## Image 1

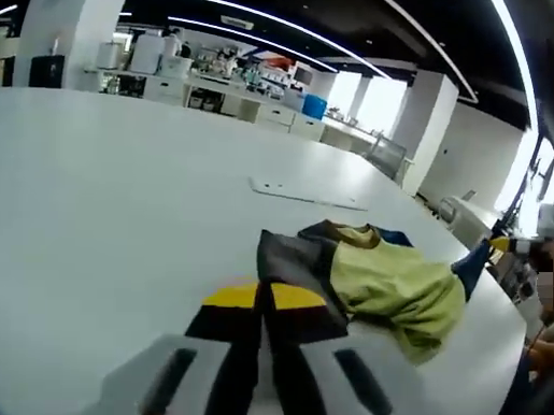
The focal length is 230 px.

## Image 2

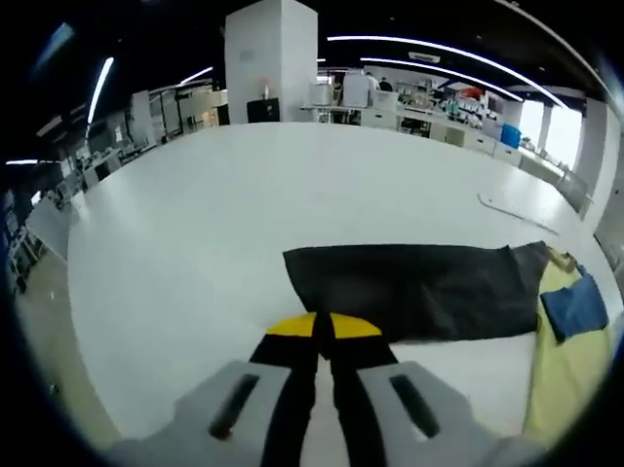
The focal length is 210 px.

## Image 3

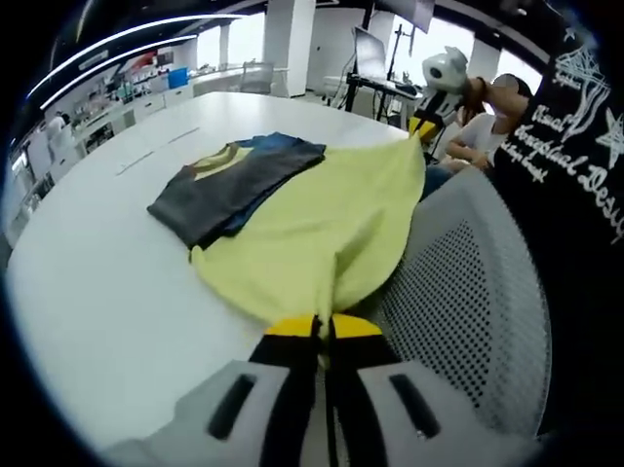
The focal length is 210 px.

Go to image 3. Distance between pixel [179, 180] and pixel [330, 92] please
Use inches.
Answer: About 117.6 in, straight-line.
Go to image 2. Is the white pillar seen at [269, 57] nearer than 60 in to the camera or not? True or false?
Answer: False.
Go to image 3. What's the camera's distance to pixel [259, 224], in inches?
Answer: It's 9.4 in away.
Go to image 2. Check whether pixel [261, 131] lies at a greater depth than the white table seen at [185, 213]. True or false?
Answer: True.
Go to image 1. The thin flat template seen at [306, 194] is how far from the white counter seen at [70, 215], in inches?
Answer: My estimate is 16.6 in.
